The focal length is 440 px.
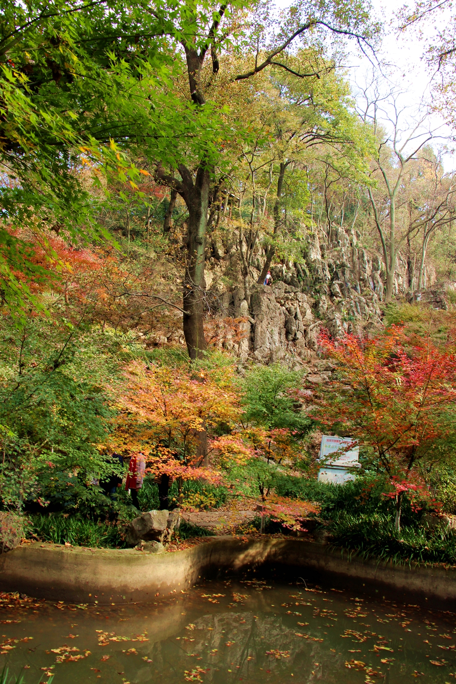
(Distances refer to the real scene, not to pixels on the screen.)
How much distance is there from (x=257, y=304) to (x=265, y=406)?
12467mm

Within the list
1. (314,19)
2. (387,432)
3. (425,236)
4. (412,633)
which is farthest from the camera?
(425,236)

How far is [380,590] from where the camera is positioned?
7234 millimetres

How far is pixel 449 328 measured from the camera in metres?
15.7

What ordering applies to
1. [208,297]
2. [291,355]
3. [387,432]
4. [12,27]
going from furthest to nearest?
[291,355] > [208,297] > [387,432] > [12,27]

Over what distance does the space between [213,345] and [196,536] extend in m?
7.96

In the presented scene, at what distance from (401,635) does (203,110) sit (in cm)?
693

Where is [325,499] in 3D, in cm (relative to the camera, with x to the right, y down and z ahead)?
(201, 324, 902)

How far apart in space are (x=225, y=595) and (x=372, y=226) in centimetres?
3593

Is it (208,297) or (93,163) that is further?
(208,297)

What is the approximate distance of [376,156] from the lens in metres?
20.7

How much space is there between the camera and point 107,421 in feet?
22.8

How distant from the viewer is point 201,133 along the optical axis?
4.54 m

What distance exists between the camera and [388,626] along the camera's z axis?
6043 mm

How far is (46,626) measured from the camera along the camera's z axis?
195 inches

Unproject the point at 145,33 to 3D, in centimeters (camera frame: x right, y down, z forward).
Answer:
(-76, -286, 406)

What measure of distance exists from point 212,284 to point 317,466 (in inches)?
522

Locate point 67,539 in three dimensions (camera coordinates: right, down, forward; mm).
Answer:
(-2332, 2883, 6383)

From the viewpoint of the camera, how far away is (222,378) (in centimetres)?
796

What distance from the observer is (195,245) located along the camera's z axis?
37.0 ft

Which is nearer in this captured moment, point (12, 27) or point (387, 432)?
point (12, 27)

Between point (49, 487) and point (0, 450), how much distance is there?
48.9 inches

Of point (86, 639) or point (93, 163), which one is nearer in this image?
point (93, 163)
